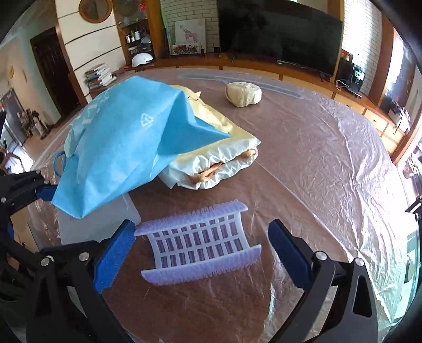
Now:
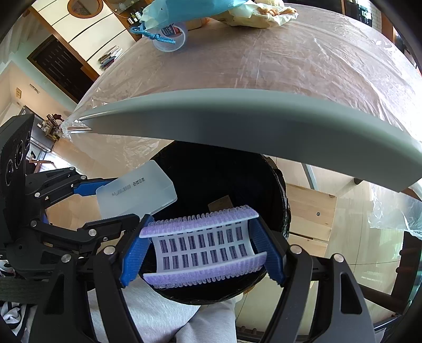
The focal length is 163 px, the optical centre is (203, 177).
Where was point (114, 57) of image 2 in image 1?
[99, 75]
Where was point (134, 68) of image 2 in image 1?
hidden
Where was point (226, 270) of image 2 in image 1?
moved
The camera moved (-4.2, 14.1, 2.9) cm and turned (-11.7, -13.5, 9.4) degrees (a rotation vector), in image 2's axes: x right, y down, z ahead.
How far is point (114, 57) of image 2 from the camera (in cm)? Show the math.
Same point in image 1: (99, 75)
Lens distortion: too large to triangulate
Estimated depth ≈ 117.5 cm
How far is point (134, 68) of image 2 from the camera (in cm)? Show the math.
Same point in image 1: hidden, so can't triangulate
Estimated depth ≈ 17.9 cm
